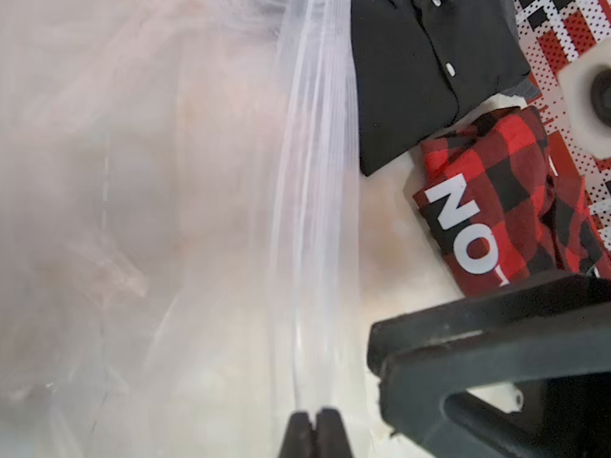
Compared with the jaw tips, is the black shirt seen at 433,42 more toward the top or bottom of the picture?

top

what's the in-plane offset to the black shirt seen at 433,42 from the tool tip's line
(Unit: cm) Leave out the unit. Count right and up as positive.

10.6, 4.3

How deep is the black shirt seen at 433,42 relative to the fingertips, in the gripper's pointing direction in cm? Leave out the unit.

30.9

